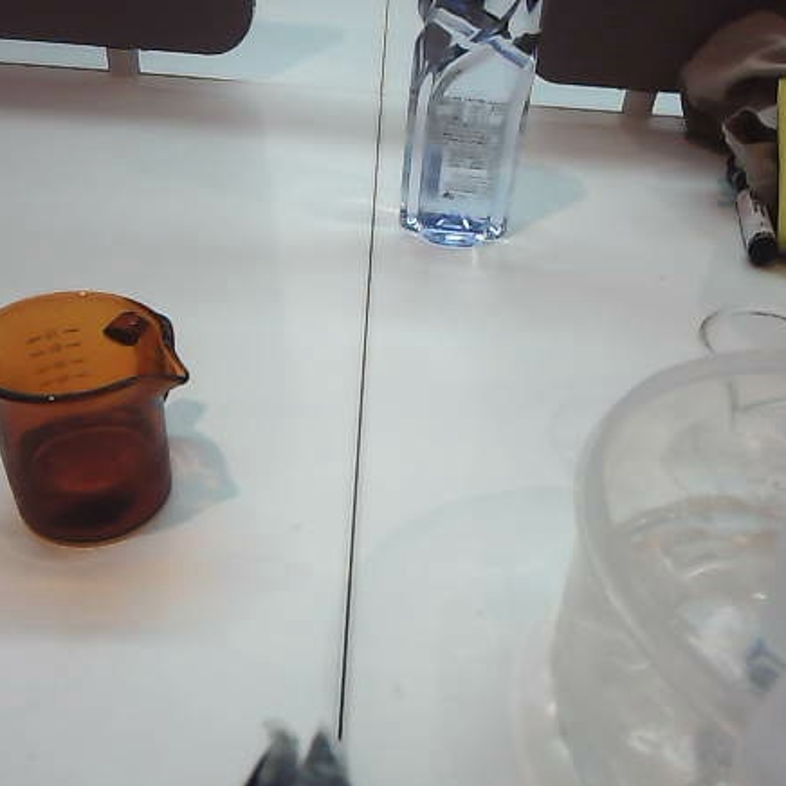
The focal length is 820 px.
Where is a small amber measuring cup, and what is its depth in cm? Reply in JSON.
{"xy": [73, 370], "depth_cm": 27.6}
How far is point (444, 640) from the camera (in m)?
0.24
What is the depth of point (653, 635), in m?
0.17
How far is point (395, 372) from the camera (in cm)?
35.1
